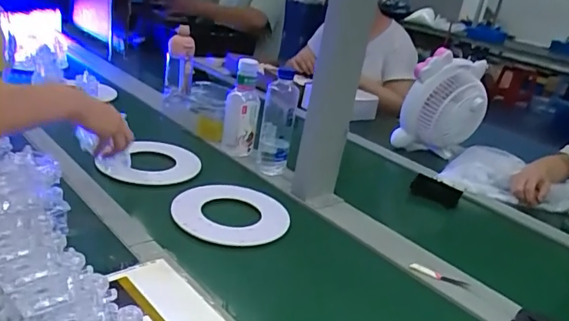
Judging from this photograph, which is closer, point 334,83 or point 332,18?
point 332,18

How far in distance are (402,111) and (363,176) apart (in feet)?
0.613

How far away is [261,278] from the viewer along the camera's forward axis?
771mm

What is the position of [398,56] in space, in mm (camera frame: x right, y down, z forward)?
(372, -340, 1631)

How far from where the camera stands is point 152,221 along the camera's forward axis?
837 millimetres

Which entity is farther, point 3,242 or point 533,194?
point 533,194

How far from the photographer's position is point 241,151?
1077 millimetres

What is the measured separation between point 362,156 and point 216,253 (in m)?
0.578

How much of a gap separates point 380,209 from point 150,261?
1.962 feet

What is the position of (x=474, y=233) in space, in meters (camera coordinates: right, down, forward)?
(0.459, 0.175, 1.207)

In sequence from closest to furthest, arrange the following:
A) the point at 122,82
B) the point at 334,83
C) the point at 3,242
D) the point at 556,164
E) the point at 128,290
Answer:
the point at 3,242
the point at 128,290
the point at 334,83
the point at 556,164
the point at 122,82

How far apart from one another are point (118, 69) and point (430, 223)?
126.5 centimetres

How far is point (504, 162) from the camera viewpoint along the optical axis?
3.855 feet

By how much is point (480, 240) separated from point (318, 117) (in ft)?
1.875

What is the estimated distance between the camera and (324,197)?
94.2 centimetres

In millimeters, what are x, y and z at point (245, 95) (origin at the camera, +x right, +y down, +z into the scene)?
(-79, -131, 1012)

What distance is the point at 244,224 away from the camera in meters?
0.816

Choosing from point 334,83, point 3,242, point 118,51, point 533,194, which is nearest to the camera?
point 3,242

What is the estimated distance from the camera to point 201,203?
853mm

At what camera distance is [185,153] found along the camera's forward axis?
110.9cm

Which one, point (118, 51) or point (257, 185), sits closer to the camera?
point (257, 185)

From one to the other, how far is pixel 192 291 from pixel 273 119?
1.488ft

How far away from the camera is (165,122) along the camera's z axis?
4.189ft
